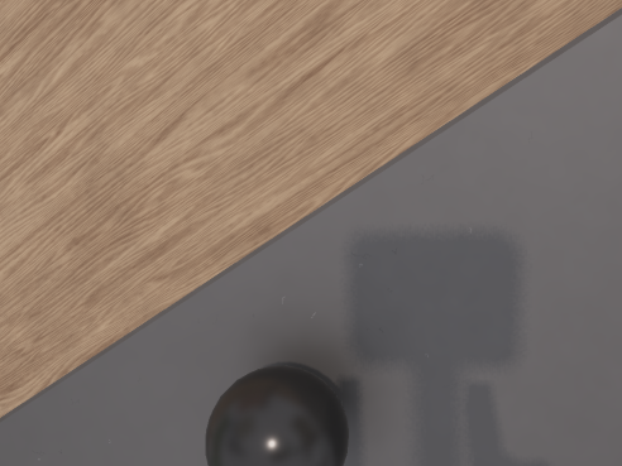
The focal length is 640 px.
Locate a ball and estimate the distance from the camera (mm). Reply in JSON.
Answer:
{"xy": [278, 432], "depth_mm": 235}

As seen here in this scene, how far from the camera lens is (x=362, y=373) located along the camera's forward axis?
0.274 m

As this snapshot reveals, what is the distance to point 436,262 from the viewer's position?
0.249 meters

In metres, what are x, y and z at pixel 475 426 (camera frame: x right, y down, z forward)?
(0.069, 0.081, 0.262)

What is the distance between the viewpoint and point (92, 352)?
1.161 m

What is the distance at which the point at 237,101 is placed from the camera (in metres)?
0.946

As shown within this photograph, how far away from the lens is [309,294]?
273 mm

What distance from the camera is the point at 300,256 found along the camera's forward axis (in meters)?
0.269

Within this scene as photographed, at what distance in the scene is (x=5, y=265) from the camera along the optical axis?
3.853ft

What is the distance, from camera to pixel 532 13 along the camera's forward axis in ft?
2.544
